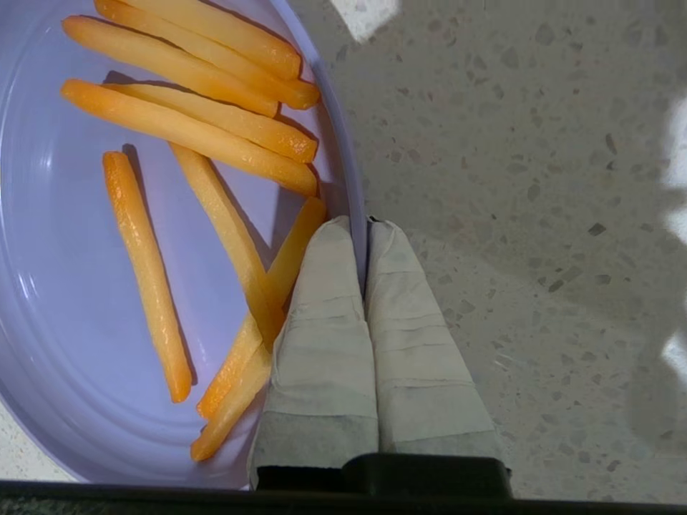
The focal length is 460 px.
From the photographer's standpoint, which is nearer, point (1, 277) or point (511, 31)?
point (511, 31)

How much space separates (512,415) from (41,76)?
0.21m

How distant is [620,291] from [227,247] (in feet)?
0.38

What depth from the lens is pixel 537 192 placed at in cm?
13.3

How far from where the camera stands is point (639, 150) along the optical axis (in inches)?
4.85

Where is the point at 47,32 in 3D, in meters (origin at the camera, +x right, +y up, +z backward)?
(-0.115, 0.087, -0.170)

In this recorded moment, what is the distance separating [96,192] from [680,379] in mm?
207

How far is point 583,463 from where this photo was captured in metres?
0.14

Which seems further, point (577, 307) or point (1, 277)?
point (1, 277)

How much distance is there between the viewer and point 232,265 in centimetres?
16.0

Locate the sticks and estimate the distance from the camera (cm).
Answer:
(189, 132), 14.5 cm

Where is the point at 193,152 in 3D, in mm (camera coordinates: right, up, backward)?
(-51, 36, -153)

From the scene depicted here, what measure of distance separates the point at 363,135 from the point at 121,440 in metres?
0.15

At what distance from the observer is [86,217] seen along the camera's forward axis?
0.18m

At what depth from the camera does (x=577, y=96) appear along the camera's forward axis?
0.12m

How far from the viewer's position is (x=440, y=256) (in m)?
0.14

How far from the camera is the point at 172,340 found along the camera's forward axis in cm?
16.9
